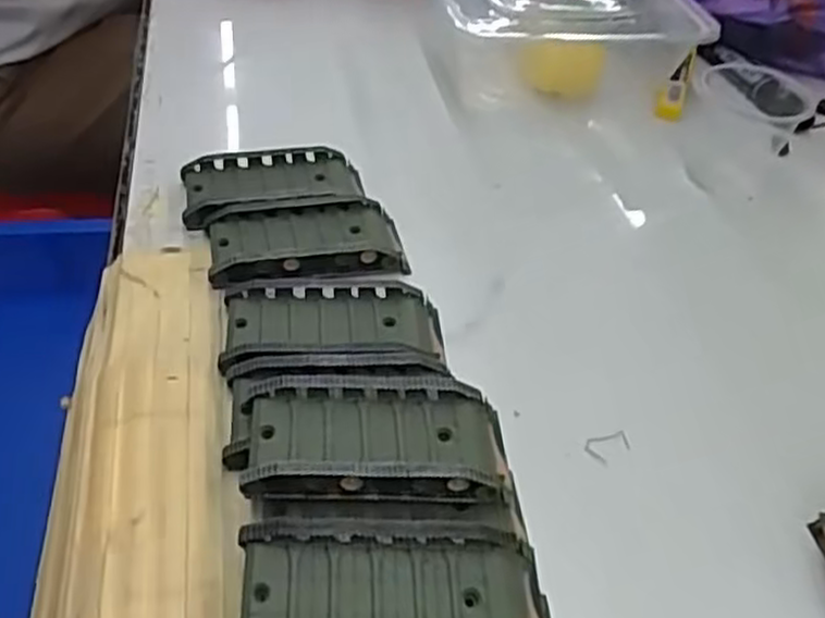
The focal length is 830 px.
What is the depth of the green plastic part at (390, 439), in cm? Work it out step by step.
Edge pixels: (250, 435), (501, 439)
Real size ≈ 9.5 cm
Size in pixels = √((501 − 250)² + (439 − 435)²) = 251 px
Depth = focal length × real size ÷ size in pixels = 830 × 9.5 ÷ 251 = 31.4 cm
